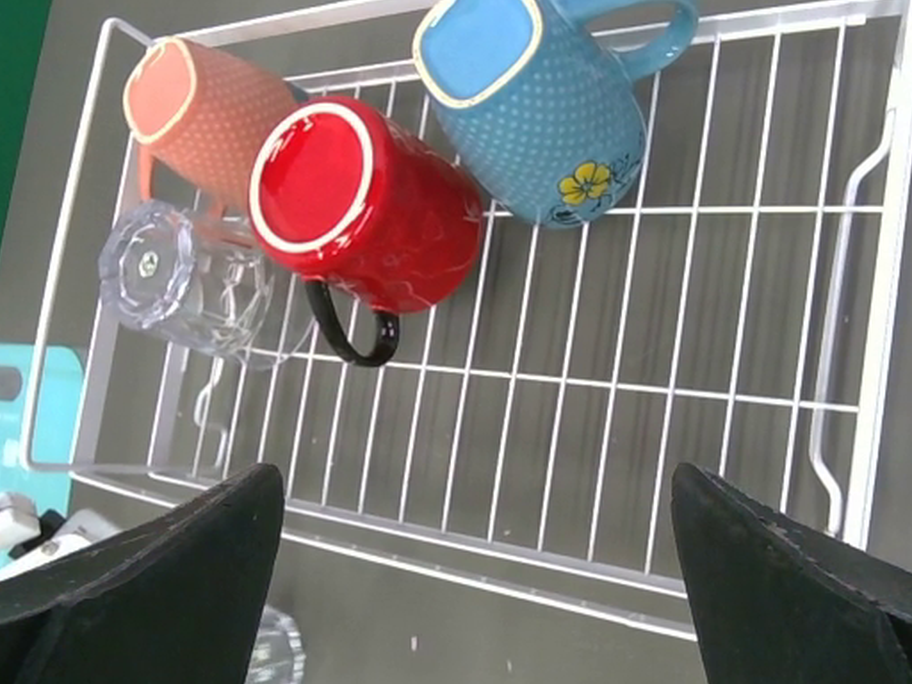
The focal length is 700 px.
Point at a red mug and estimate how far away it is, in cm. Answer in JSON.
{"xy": [357, 207], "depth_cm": 29.8}
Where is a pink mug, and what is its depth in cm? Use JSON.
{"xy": [202, 109], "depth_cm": 33.1}
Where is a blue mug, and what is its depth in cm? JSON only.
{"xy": [538, 114], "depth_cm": 26.6}
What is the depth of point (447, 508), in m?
0.409
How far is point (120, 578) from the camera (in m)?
0.085
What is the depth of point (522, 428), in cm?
39.3
